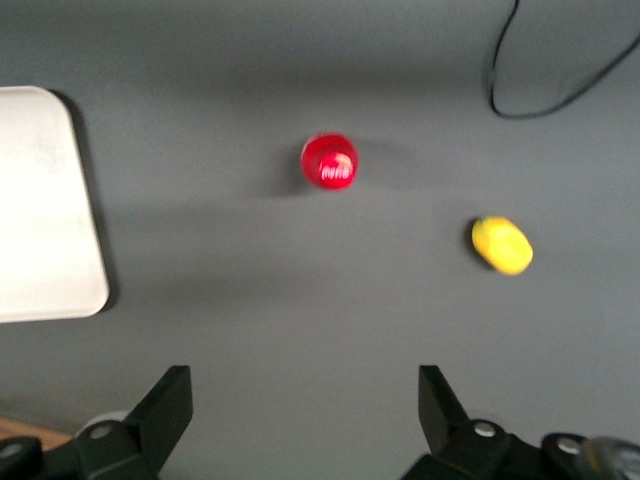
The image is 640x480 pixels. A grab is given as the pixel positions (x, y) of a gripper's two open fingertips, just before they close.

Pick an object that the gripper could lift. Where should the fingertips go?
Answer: [[474, 261], [518, 223]]

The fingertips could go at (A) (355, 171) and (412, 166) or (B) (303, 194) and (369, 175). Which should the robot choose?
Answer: B

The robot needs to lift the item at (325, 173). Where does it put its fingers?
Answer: [[304, 168], [363, 166]]

